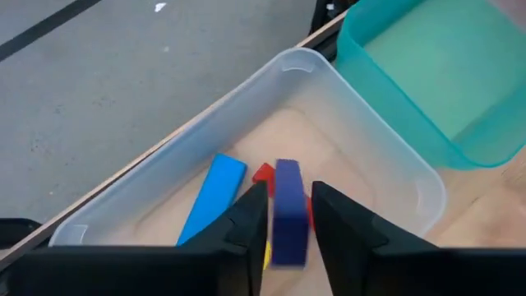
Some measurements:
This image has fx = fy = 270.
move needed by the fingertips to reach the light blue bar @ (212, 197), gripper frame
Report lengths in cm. left by 4.7, down by 4.0, forward by 6.8
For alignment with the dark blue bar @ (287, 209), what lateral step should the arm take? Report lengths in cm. left by 0.3
